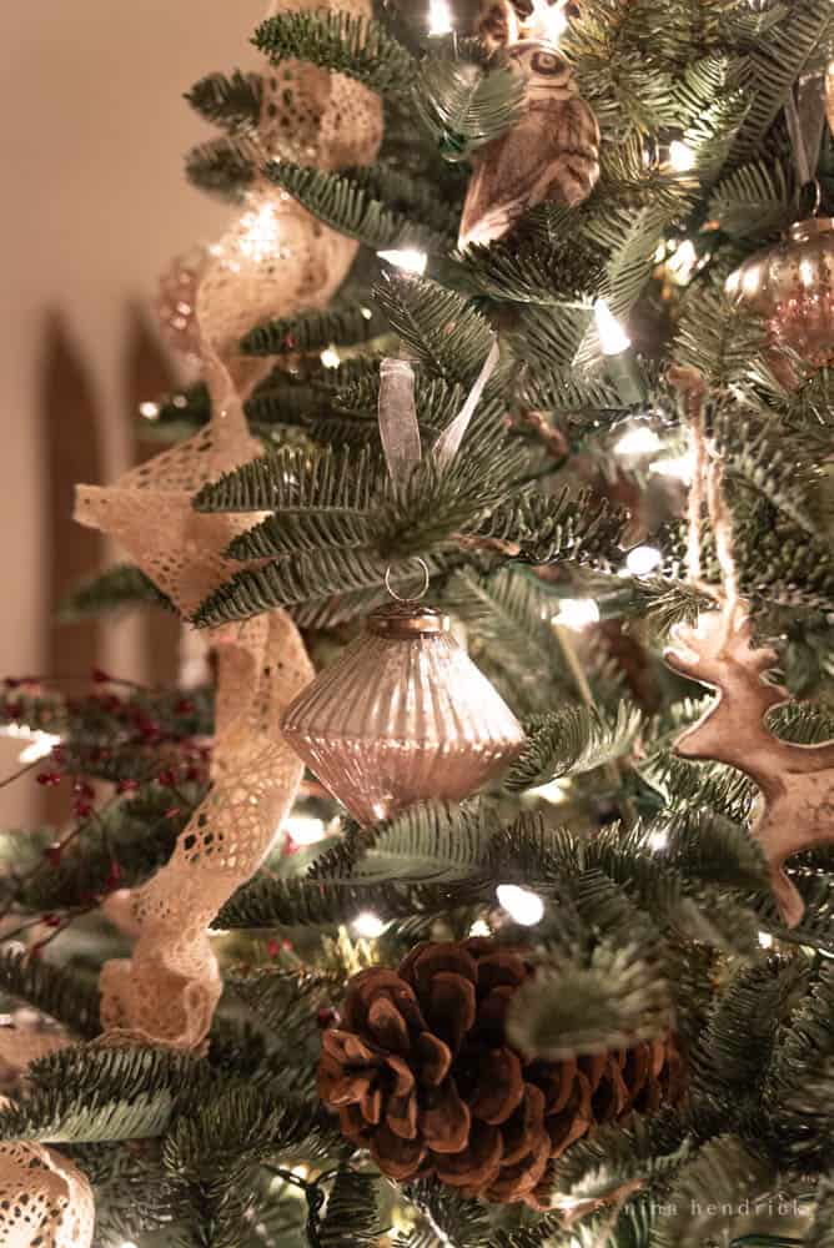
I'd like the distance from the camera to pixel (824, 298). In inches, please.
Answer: I'd estimate 25.3 in.
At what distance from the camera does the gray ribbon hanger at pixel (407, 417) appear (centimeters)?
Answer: Roughly 61.0 cm from the viewpoint.
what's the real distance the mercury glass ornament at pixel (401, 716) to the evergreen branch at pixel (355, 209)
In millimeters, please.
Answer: Roughly 205 mm.
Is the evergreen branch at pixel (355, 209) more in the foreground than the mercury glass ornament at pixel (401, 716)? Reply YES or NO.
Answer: NO
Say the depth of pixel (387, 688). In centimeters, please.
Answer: 62.3 cm from the camera.
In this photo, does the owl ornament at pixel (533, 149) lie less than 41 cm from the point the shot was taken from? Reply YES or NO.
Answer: NO
